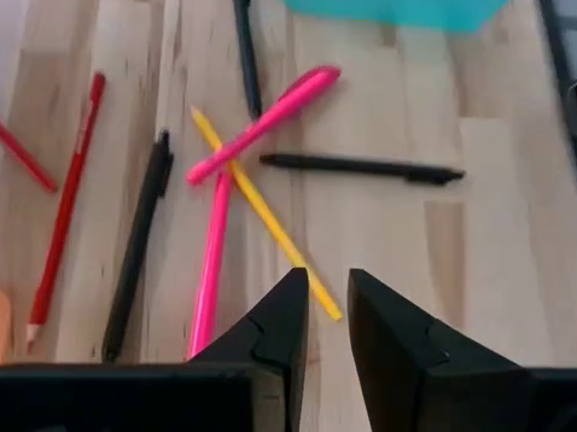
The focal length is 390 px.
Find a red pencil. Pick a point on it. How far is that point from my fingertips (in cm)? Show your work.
Where the fingertips would meet: at (334, 288), depth ≈ 11.0 cm
Red pencil: at (42, 301), depth ≈ 21.4 cm
Forward = object depth - fingertip depth = 21.4 - 11.0 = 10.4 cm
Right of the fingertips ≈ -15.2 cm
Down from the fingertips ≈ 2.6 cm
Distance = √(forward² + right² + down²) = √(10.4² + (-15.2)² + 2.6²) = 18.6 cm
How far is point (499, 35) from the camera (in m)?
0.328
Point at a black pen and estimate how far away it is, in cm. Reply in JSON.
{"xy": [159, 162], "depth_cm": 24.5}
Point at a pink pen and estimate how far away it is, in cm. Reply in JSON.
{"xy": [321, 77], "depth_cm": 27.2}
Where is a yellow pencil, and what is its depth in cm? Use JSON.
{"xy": [245, 186], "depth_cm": 25.1}
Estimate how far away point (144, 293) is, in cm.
22.9
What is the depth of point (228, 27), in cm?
28.4
